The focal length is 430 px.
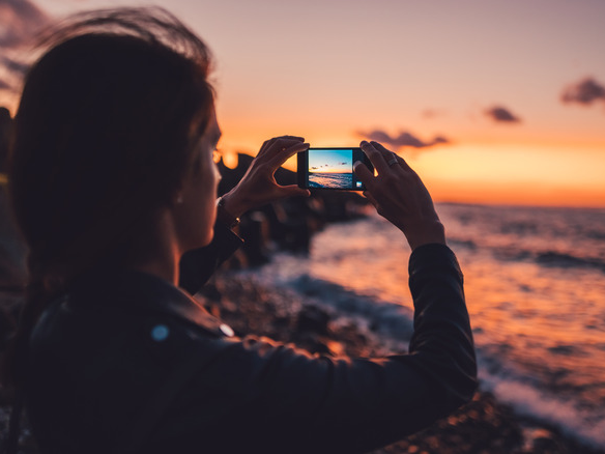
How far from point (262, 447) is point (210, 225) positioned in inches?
21.3

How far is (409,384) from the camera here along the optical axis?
2.92 feet

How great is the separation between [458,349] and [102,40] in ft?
3.39

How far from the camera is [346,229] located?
33249 mm

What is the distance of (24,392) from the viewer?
38.8 inches

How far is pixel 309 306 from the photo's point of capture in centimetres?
905

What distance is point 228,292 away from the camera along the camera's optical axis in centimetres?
1069

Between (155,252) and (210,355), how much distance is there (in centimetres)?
31

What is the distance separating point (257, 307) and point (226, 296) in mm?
814

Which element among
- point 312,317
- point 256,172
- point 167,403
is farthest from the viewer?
point 312,317

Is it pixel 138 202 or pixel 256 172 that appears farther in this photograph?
pixel 256 172

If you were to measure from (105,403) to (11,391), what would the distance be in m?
4.31

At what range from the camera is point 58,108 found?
894mm

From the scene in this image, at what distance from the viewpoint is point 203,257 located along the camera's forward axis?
1555 millimetres

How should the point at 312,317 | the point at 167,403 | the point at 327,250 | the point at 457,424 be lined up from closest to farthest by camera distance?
1. the point at 167,403
2. the point at 457,424
3. the point at 312,317
4. the point at 327,250

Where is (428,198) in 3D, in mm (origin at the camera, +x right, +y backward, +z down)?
(353, -1203, -80)

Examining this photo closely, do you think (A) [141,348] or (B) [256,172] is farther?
(B) [256,172]

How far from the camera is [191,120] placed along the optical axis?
95cm

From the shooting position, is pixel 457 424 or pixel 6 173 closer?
pixel 6 173

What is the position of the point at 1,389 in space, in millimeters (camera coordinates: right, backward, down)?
(-2889, -4161, 1558)

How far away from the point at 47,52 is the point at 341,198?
55442mm

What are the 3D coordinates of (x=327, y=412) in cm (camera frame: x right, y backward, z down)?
(5, -83, 36)

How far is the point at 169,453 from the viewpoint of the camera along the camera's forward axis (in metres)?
0.80
